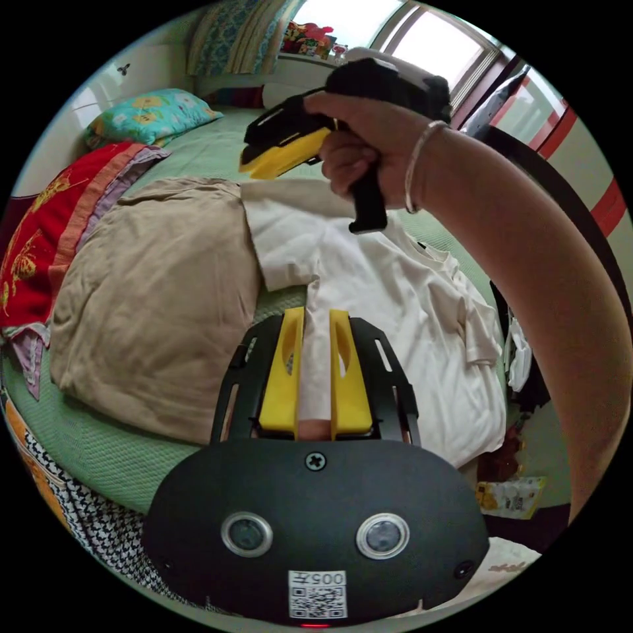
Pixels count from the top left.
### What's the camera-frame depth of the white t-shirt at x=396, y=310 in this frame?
33.6 centimetres

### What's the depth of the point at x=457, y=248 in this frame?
57.2 centimetres

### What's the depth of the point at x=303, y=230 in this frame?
33.3 centimetres

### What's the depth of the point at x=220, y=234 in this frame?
23.9 centimetres

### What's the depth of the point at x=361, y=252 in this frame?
36.2 centimetres

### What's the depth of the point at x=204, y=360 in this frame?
19.2 centimetres

